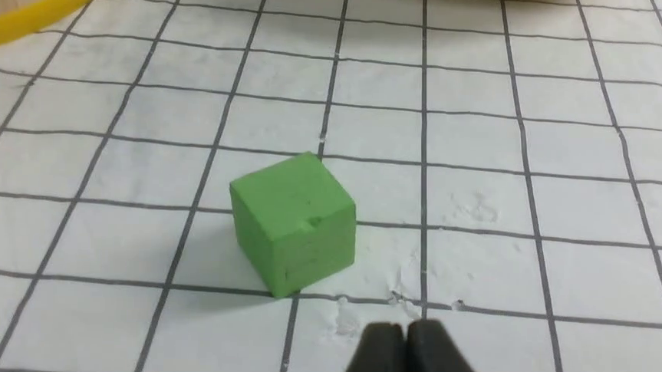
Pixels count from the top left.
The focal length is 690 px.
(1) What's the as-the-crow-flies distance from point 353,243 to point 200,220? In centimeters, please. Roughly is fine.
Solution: 7
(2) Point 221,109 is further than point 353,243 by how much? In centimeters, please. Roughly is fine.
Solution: 8
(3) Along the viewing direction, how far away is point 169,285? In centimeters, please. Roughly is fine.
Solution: 26
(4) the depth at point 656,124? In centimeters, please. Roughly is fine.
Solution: 34
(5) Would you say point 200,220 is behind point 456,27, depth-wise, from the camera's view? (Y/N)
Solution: N
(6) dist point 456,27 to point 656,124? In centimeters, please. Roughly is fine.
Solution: 12
